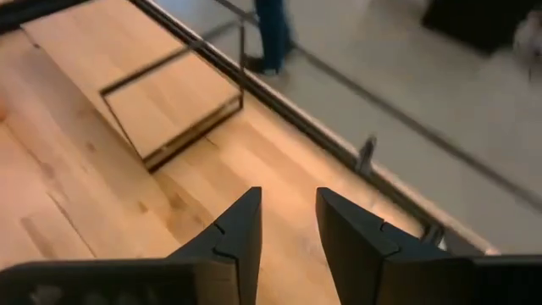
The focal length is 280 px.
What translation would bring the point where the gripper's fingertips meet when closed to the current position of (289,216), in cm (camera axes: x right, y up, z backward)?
(1.9, -7.8, -31.1)

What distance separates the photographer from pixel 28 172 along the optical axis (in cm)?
41.7

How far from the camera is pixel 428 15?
7.597 feet

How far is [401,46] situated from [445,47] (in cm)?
39.5

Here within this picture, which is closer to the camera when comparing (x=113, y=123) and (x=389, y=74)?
(x=113, y=123)

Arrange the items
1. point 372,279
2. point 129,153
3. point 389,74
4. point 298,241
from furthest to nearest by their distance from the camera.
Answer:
point 389,74 > point 129,153 > point 298,241 > point 372,279

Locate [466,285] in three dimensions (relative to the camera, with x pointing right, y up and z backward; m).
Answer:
(0.029, -0.019, -0.040)

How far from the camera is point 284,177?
45.4 cm

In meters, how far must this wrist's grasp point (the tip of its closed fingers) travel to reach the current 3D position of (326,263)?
0.32

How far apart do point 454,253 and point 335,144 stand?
0.24m

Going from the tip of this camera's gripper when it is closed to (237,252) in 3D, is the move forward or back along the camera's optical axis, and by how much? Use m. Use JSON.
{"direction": "back", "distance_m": 0.049}

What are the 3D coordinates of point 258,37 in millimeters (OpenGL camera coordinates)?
(-78, 829, -2001)

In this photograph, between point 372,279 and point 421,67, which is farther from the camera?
point 421,67

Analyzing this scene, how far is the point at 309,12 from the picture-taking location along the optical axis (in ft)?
7.49

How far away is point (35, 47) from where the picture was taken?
0.55 metres

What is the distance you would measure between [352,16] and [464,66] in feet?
3.17

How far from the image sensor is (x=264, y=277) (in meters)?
0.37

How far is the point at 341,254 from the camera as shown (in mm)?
83

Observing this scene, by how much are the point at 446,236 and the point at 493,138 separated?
184.5 cm

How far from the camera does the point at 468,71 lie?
2.12 meters

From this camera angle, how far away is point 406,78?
1999mm

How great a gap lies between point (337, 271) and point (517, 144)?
2.33 meters

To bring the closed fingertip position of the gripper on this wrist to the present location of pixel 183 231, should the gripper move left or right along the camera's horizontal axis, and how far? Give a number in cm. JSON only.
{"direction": "left", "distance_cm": 13.3}

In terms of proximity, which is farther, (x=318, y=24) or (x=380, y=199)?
(x=318, y=24)

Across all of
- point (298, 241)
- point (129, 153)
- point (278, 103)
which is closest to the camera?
point (298, 241)

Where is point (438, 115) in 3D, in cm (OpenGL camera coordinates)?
(112.9, 24.6, -184.2)

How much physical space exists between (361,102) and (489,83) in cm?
111.7
